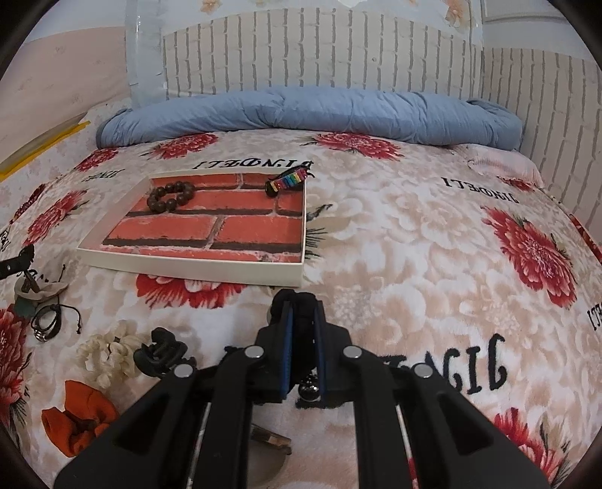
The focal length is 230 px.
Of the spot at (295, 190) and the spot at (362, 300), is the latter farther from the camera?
no
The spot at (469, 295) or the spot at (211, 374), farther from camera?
the spot at (469, 295)
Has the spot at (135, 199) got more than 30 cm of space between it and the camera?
yes
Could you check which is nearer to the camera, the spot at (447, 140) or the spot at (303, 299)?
the spot at (303, 299)
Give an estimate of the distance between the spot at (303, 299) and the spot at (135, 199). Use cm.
41.5 cm
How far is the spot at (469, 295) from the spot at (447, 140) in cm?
71.9 cm
